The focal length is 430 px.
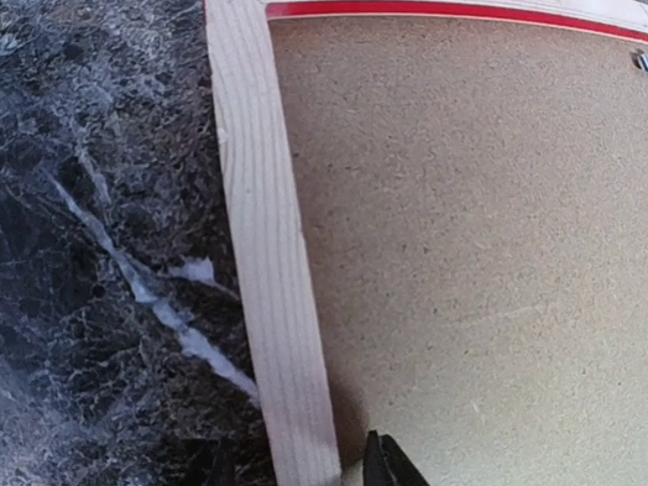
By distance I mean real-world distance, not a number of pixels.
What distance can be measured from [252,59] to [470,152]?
62mm

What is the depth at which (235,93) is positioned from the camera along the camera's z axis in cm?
8.8

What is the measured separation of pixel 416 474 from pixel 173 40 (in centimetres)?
12.2

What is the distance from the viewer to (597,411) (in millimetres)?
117

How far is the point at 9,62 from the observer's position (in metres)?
0.094

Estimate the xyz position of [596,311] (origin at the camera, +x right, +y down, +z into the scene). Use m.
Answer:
(0.088, 0.022, 0.117)

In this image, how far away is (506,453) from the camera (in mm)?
109

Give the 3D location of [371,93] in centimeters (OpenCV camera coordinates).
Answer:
(1.3, -3.8, 10.4)

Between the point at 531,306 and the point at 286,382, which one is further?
the point at 531,306

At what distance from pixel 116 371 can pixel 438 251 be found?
89 mm

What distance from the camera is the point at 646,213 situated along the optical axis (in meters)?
0.125

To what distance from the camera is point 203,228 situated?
10.5 centimetres

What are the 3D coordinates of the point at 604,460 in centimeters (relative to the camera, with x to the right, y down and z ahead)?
(10.3, 7.9, 11.8)

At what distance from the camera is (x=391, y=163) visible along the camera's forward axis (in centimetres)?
10.4

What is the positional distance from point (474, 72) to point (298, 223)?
0.227 ft

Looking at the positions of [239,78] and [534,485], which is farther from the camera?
[534,485]

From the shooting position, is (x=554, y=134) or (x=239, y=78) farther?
(x=554, y=134)

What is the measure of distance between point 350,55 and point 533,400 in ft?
0.363

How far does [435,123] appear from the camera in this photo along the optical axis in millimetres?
107

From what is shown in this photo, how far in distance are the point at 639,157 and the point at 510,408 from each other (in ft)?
0.334

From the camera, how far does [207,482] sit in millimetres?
69
